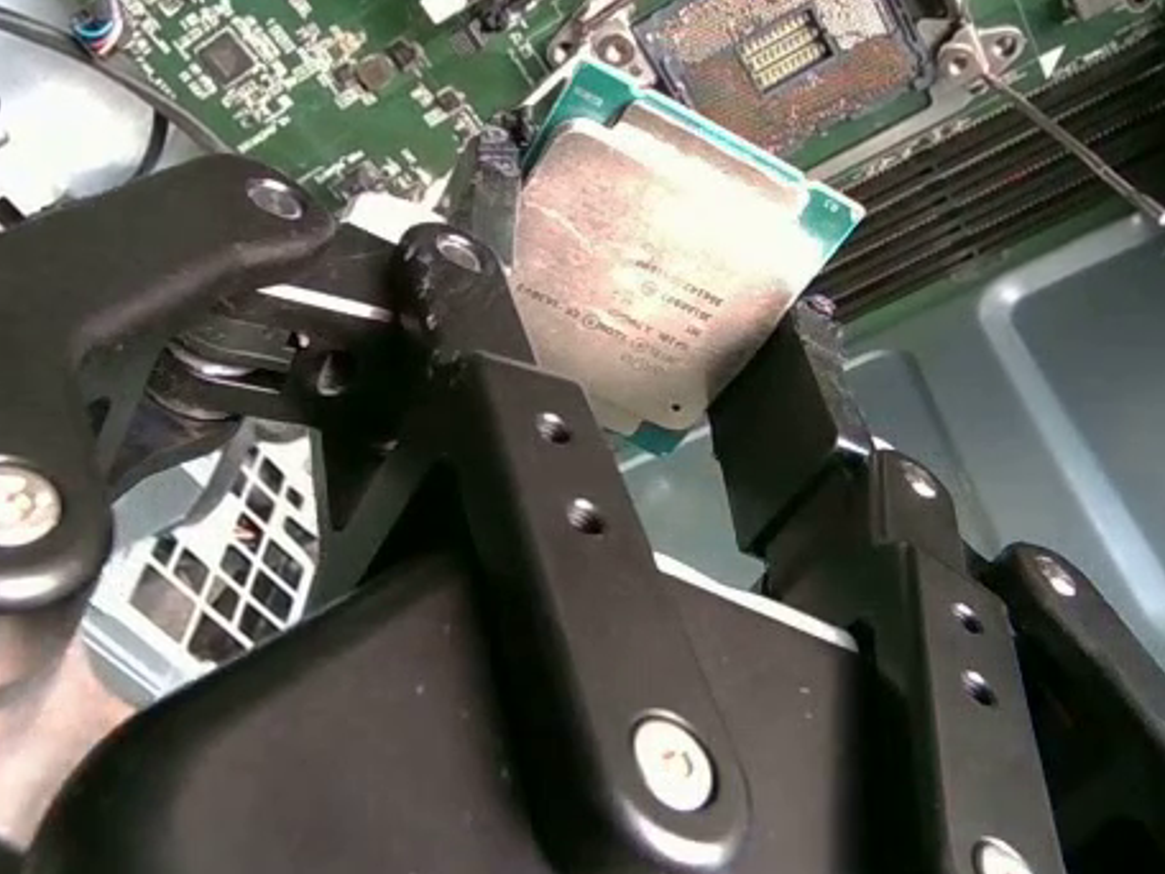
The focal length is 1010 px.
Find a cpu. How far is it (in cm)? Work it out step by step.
Location: (673, 287)
Endpoints: (516, 193), (768, 335)
Span in pixels = sqrt((768 - 516)^2 + (335 - 193)^2) = 289 px
Real span: about 4.2 cm
Distance from the camera = focal length * real span / span in pixels = 1010 * 4.2 / 289 = 14.7 cm
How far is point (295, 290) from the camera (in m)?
0.112
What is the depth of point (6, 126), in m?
0.282
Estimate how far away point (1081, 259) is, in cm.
27.9
